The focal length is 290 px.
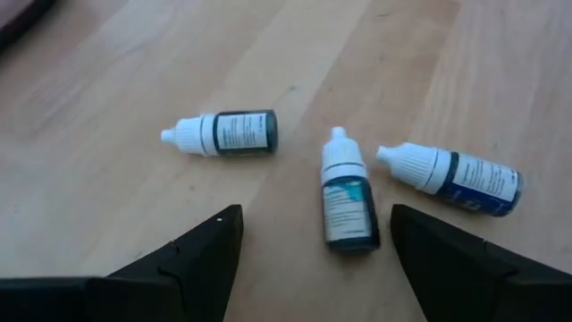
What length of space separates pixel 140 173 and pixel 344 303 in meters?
0.099

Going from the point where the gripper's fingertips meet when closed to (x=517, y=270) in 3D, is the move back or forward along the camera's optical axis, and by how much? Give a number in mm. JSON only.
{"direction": "back", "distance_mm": 50}

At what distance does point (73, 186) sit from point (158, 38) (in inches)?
3.70

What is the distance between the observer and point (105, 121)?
141 millimetres

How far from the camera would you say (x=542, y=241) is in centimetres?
10.6

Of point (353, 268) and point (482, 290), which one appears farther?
point (353, 268)

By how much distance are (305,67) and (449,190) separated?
0.091 meters

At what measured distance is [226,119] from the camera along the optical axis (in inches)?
4.55

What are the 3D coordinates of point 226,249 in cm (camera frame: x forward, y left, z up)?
(8.7, 1.9, -2.6)

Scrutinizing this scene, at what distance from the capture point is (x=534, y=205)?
112mm

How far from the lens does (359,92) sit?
0.141 meters

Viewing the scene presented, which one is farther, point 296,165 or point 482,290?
point 296,165

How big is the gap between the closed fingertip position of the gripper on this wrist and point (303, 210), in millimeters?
7

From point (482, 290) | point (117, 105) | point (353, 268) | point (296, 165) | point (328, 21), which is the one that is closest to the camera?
point (482, 290)

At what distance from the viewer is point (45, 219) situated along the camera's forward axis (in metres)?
0.119

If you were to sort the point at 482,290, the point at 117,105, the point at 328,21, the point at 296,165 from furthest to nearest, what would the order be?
the point at 328,21 → the point at 117,105 → the point at 296,165 → the point at 482,290

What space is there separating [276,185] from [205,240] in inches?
1.97

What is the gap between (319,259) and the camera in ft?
0.350

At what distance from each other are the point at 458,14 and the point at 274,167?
0.140 meters

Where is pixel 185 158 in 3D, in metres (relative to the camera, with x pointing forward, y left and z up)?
(0.129, 0.046, 0.002)

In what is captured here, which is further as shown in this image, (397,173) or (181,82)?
(181,82)

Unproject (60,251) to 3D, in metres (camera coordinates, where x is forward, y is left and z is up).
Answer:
(0.113, 0.090, -0.034)

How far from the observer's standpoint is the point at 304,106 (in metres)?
0.139

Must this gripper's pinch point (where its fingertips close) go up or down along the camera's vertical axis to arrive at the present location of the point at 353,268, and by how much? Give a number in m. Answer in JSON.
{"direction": "down", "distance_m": 0.019}

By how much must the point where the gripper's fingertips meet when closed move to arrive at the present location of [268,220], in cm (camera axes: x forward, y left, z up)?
(0.5, 1.8, -0.3)

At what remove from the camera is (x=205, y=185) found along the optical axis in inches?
4.83
